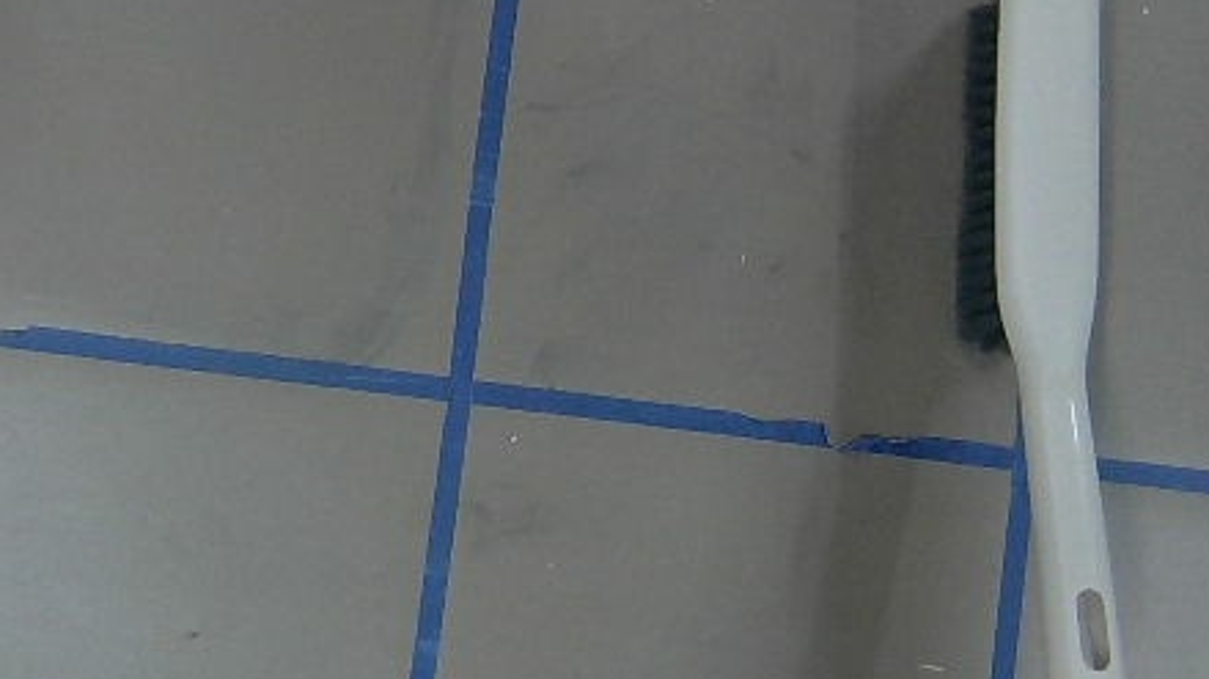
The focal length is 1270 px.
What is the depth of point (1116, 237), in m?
0.540
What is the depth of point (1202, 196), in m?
0.544
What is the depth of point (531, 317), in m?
0.523
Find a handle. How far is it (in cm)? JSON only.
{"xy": [1078, 617], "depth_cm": 45.8}
